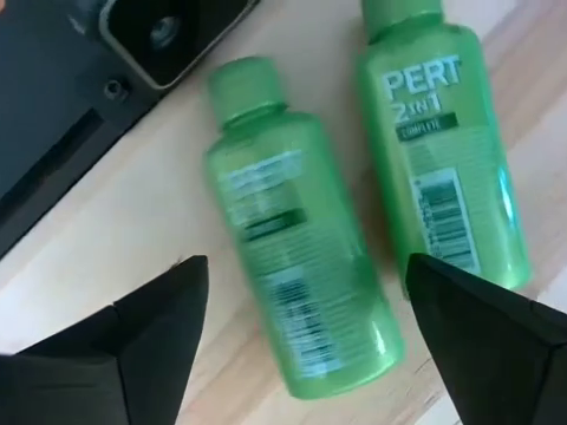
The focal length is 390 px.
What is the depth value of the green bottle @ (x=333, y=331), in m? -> 0.103 m
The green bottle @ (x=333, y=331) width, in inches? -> 1.3 in
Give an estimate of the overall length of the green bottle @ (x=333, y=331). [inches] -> 3.8 in
